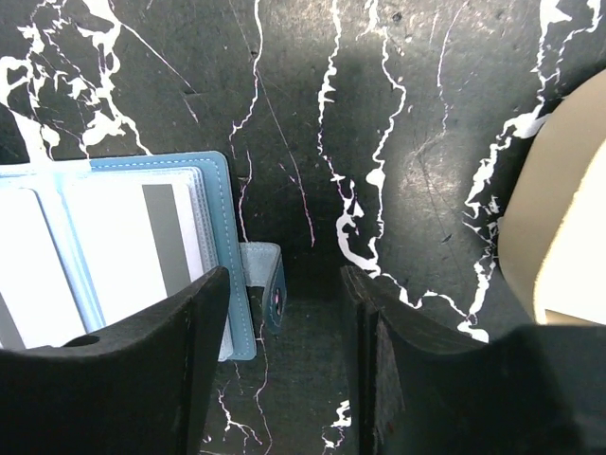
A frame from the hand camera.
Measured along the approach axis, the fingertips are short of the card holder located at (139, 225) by 2 cm.
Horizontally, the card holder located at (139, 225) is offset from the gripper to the left.
